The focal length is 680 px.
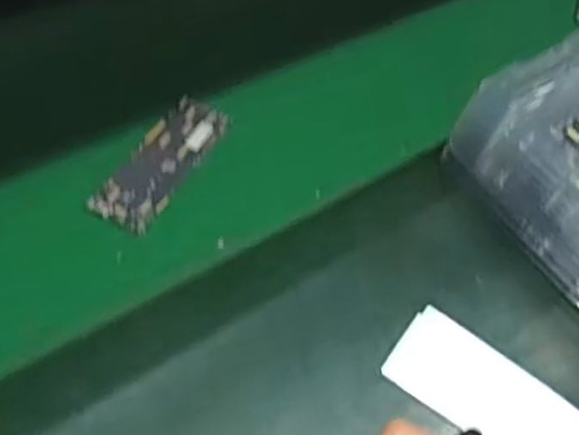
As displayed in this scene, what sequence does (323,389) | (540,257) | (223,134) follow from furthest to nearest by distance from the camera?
(223,134) > (540,257) > (323,389)

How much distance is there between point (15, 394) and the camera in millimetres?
369

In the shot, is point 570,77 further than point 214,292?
Yes

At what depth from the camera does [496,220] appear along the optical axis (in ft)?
1.571

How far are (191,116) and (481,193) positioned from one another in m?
0.222

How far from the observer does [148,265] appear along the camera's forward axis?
435 mm

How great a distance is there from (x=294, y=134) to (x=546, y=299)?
0.698 feet

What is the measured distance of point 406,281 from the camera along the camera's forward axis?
452 mm

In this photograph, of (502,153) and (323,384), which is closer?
(323,384)

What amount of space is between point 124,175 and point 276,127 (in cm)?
12.0

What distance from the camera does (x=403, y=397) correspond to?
1.315ft

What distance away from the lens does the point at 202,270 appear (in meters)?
0.438

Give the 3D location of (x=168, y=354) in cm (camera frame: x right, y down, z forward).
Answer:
(-7.0, 7.9, 39.8)

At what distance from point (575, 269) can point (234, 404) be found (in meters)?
0.235

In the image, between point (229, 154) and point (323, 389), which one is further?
point (229, 154)

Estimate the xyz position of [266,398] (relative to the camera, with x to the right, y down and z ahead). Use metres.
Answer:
(-0.013, 0.104, 0.393)

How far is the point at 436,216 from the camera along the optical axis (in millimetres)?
484

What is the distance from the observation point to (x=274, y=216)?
1.539ft

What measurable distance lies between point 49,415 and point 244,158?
219mm

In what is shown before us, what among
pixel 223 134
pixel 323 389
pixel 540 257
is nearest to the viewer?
pixel 323 389

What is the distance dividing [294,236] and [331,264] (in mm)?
32

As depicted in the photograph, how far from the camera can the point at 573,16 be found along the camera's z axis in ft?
2.167

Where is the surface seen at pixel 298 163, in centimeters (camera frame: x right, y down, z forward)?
(0.6, -4.0, 49.7)
